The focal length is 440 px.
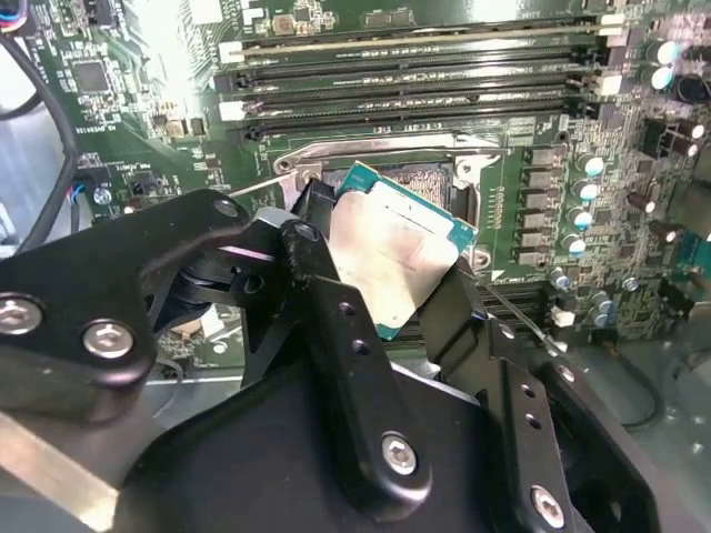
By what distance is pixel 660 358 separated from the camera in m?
0.24

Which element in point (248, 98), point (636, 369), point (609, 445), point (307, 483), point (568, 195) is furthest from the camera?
point (636, 369)

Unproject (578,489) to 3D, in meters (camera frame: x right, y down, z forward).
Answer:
(0.051, 0.051, 0.098)

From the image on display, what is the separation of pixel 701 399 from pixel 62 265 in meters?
0.25

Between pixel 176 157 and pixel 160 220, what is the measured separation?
0.395 feet

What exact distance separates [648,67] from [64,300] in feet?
0.72

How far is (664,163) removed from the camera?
0.668ft

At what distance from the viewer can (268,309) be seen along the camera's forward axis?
0.360 feet

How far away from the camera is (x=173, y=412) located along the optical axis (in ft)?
0.78

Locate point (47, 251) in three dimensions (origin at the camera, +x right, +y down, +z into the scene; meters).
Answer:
(-0.050, -0.002, 0.072)

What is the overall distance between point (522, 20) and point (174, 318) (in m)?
0.17

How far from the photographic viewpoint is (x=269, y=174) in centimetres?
20.4

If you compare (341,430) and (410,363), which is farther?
(410,363)

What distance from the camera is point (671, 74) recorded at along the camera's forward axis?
176 millimetres

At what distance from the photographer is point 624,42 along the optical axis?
166mm

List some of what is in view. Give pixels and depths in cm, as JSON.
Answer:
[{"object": "socket", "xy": [427, 178], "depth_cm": 20.2}, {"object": "cpu", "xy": [396, 260], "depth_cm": 14.4}]

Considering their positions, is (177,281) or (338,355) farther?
(177,281)

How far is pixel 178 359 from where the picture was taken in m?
0.26
